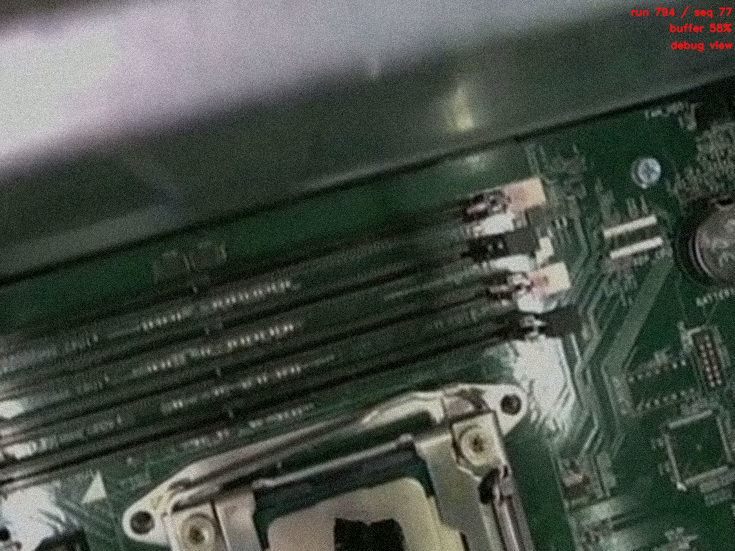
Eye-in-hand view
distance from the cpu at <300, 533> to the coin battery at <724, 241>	12.8 centimetres.
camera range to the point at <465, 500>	17.5 centimetres.
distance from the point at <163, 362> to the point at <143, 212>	4.4 centimetres.
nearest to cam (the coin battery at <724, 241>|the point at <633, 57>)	The point at <633, 57>.
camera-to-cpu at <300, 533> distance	16.9 centimetres.
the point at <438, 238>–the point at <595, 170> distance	4.6 centimetres.
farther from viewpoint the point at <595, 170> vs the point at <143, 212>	The point at <595, 170>.
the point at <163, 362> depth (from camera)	17.0 centimetres.
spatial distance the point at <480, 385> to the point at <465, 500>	2.8 centimetres.
